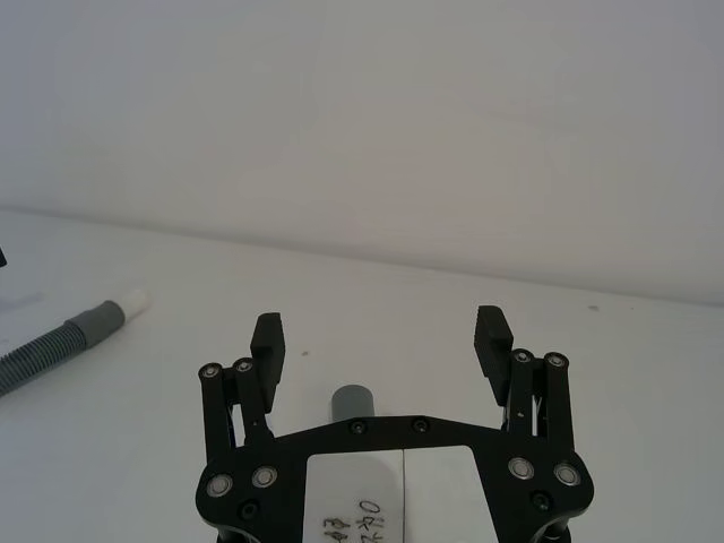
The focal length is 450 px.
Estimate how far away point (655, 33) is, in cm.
34.2
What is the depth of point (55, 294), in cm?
42.7
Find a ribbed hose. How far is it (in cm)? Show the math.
Position in the image: (63, 342)
Endpoints: (29, 342), (45, 370)
Size in pixels = √((45 − 29)² + (370 − 342)²) = 32 px
Actual size ≈ 2.4 cm
Depth = focal length × actual size / size in pixels = 450 × 2.4 / 32 = 33.8 cm
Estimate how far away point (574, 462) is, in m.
0.109
